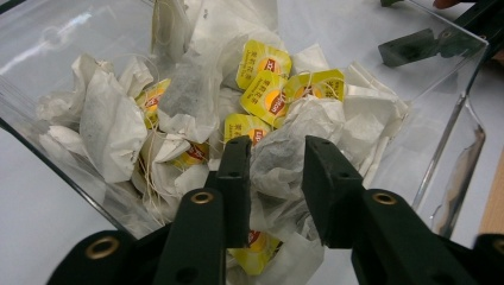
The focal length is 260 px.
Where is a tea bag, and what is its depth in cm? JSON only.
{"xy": [112, 132], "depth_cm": 11.7}
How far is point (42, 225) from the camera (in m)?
0.155
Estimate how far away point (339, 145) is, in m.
0.124
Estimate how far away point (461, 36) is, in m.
0.183
